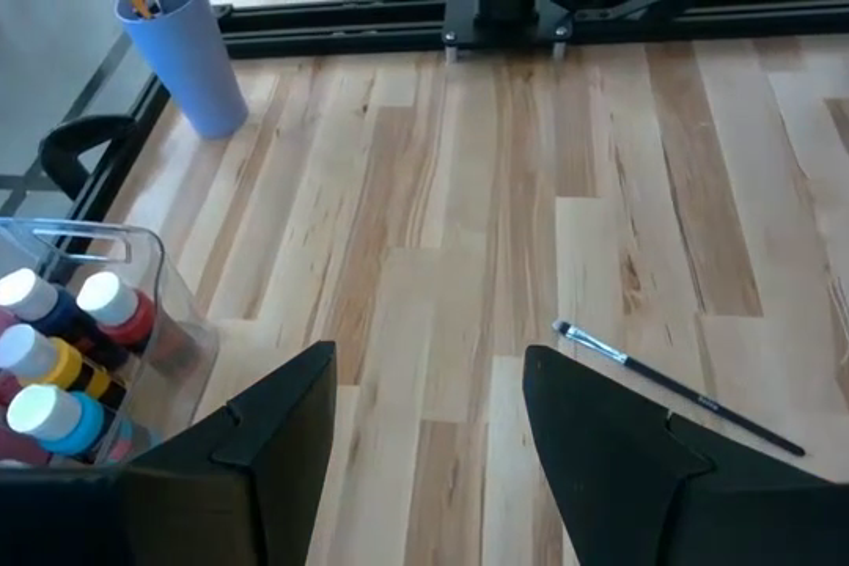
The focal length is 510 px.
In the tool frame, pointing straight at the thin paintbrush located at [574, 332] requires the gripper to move down.
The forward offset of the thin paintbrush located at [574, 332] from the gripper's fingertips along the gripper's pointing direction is 8.8 in.
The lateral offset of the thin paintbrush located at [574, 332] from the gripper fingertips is 4.7 in right.
